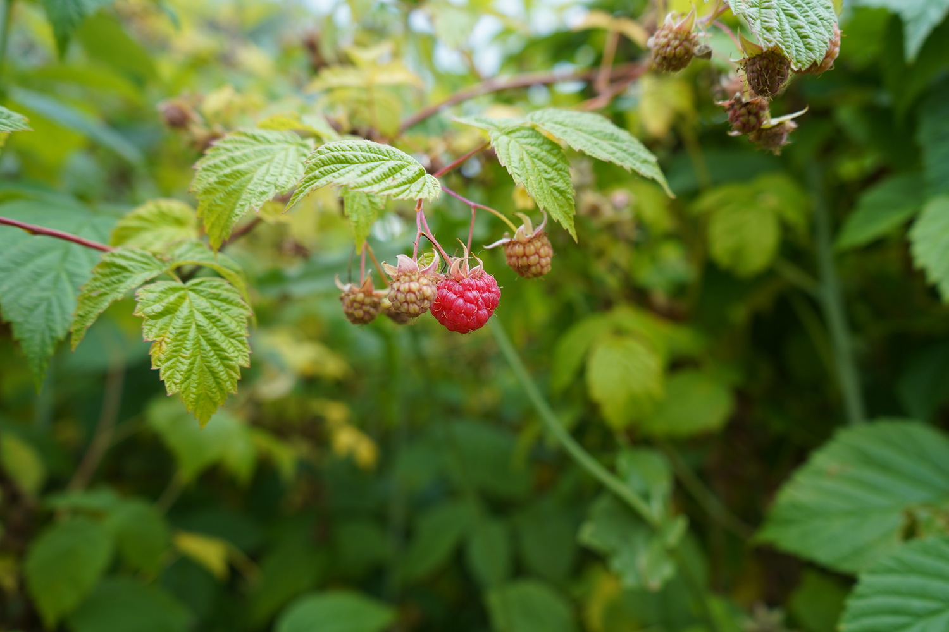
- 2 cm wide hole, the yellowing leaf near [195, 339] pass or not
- Nope
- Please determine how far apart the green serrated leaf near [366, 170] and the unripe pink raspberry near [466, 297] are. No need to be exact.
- 4 cm
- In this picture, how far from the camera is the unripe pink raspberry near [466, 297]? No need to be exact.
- 18 cm
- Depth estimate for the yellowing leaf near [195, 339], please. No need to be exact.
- 19 cm
